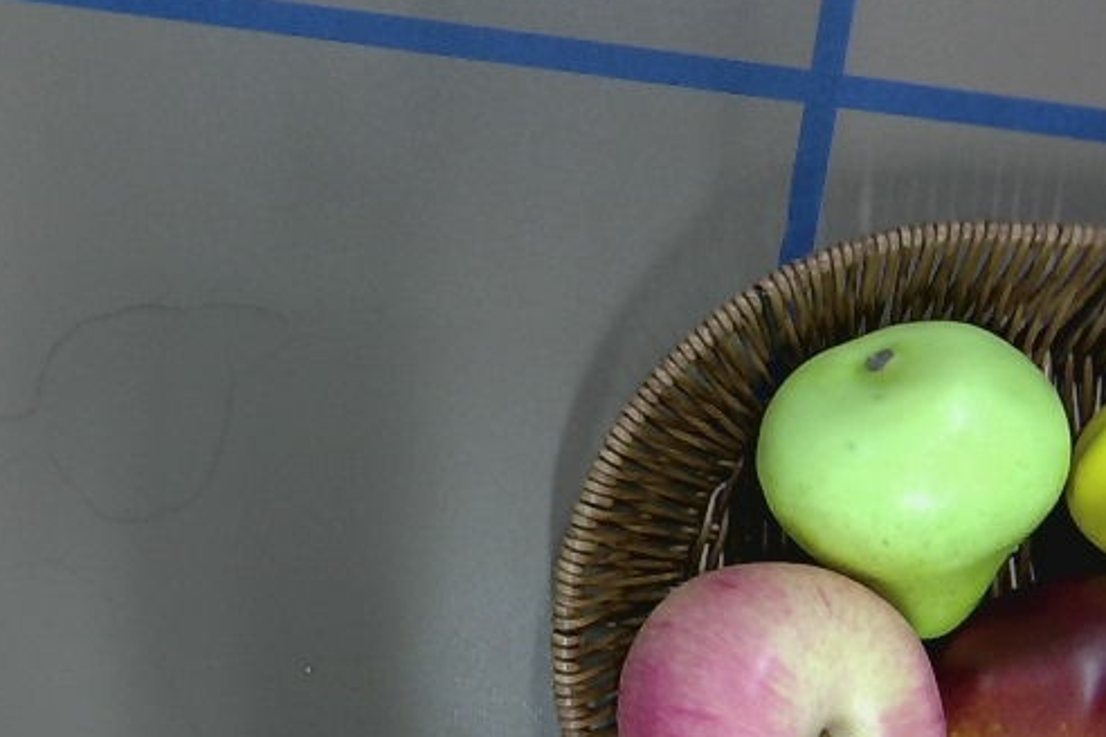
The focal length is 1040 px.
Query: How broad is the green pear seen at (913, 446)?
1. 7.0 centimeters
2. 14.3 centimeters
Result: 1. 7.0 centimeters
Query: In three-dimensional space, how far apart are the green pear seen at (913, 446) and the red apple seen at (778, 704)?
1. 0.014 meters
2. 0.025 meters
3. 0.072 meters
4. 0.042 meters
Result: 3. 0.072 meters
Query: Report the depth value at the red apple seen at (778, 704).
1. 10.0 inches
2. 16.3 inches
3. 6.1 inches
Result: 1. 10.0 inches
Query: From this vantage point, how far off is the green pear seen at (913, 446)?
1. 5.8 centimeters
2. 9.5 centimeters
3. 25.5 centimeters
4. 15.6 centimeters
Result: 3. 25.5 centimeters
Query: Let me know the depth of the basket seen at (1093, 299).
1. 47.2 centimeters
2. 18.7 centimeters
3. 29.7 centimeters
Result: 3. 29.7 centimeters
